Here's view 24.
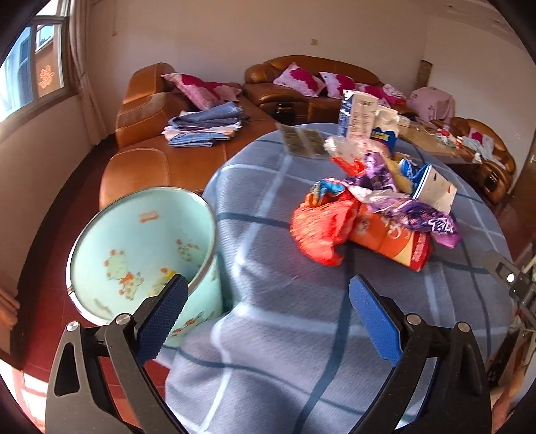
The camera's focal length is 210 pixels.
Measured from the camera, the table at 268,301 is one hundred fifty-five millimetres away.
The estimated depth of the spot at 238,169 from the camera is three hundred four millimetres.
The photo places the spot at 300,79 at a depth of one thousand eight hundred seventeen millimetres.
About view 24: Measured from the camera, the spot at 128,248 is three hundred six millimetres away.
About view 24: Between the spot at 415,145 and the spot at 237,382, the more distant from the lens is the spot at 415,145.
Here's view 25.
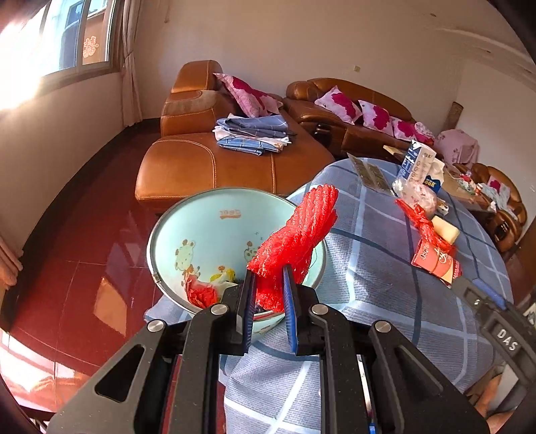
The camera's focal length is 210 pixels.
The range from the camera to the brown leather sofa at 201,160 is eight hundred fifty-seven millimetres.
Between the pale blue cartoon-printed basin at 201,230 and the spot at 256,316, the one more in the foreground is the spot at 256,316.
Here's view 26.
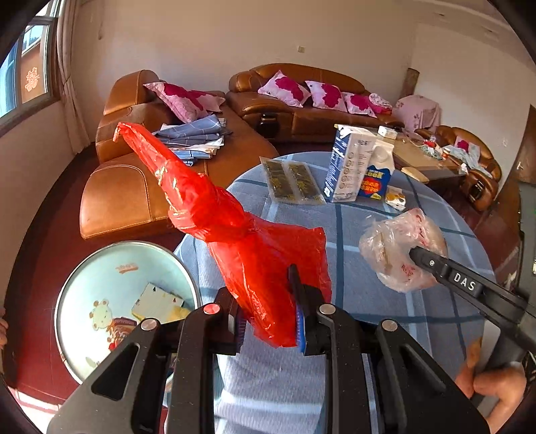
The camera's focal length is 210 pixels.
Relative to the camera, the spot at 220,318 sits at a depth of seventy-five millimetres.
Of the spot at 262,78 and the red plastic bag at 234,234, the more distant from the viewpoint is the spot at 262,78.
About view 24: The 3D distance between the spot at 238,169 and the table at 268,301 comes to two hundred eight millimetres.
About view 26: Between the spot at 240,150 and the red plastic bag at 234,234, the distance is nine hundred one millimetres.
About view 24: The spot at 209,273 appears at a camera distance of one hundred ninety-four millimetres.
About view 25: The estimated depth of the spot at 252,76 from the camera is two thousand one hundred fifteen millimetres.
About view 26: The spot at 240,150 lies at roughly nine hundred thirty millimetres from the camera.
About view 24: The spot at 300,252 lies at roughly one hundred ninety-four millimetres from the camera.
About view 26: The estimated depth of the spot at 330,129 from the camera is one thousand nine hundred nine millimetres.
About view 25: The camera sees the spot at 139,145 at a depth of one thousand seven hundred sixty-two millimetres.
